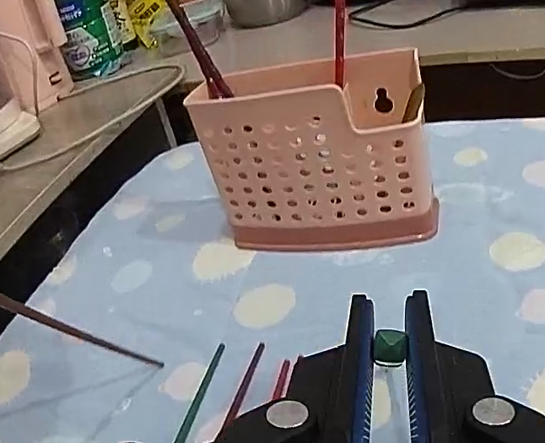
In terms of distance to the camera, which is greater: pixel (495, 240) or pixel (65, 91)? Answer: pixel (65, 91)
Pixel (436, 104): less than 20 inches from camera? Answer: no
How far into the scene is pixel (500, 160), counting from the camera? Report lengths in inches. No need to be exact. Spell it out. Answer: nineteen inches
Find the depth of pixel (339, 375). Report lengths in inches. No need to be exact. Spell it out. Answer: four inches
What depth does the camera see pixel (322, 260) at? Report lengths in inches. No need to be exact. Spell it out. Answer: seventeen inches
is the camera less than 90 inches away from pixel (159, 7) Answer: yes
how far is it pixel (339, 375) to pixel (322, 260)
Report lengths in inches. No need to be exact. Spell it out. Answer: fourteen inches
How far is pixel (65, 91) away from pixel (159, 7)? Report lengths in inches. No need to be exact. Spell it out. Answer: fourteen inches
